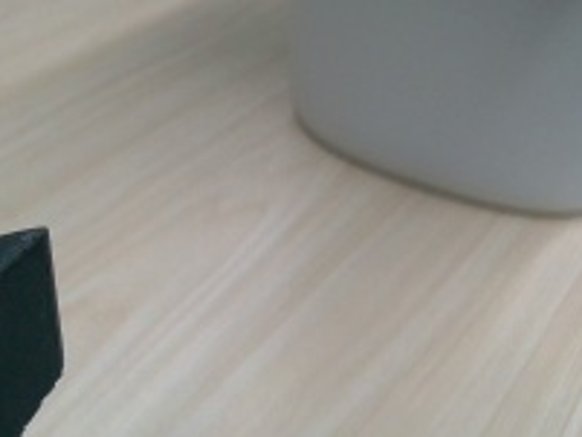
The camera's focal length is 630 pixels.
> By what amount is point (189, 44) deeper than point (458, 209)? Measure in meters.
0.106 m
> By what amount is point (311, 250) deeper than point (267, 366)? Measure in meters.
0.039 m
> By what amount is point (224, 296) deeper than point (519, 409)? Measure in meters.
0.035 m
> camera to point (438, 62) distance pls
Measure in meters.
0.245 m
